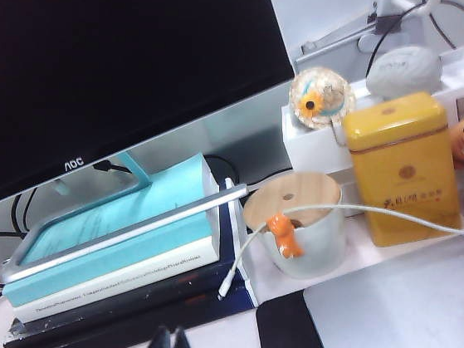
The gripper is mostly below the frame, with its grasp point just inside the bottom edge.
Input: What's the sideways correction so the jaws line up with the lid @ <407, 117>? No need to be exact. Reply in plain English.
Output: Taken left-right from the claw, the lid @ <407, 117> is located 182 mm right.
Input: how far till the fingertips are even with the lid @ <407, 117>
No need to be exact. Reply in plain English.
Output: Along the gripper's pointing direction, the lid @ <407, 117> lies ahead of the fingertips by 267 mm.
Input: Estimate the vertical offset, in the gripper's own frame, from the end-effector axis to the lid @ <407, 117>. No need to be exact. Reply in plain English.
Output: The up/down move of the end effector in its own frame that lines it up with the lid @ <407, 117> is 44 mm down.
